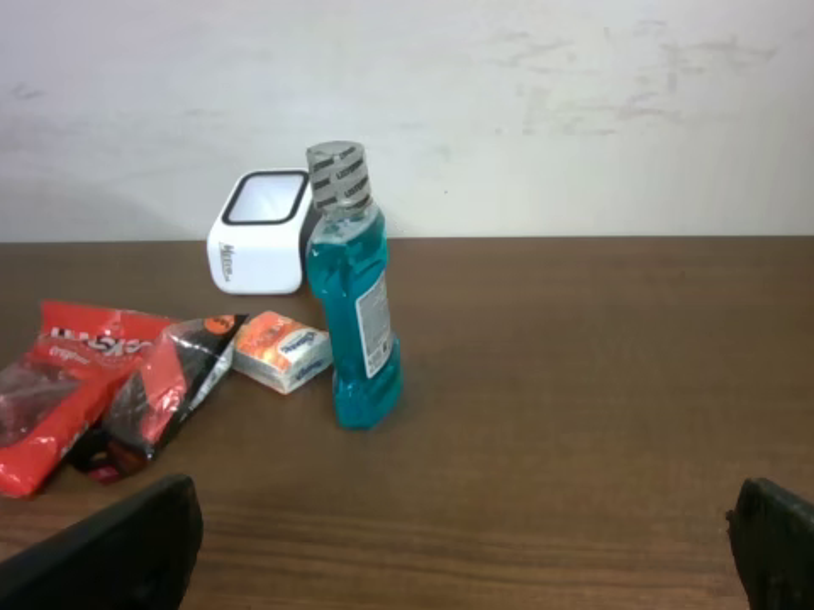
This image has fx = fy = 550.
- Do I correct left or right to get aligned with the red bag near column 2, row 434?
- Left.
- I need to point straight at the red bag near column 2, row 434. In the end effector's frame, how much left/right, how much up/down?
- Left by 28.2 cm, down by 14.0 cm.
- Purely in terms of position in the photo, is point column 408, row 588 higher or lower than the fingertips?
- Lower.
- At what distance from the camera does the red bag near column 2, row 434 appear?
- 33.2 cm.
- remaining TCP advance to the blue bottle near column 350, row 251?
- 21.0 cm.
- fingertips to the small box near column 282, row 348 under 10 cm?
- No.
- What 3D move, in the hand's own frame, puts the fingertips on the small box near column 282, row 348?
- Left by 13.2 cm, down by 12.3 cm, forward by 27.4 cm.
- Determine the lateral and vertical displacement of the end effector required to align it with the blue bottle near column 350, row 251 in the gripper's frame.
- Left by 6.2 cm, down by 2.7 cm.
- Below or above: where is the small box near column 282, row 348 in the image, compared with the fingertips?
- Above.
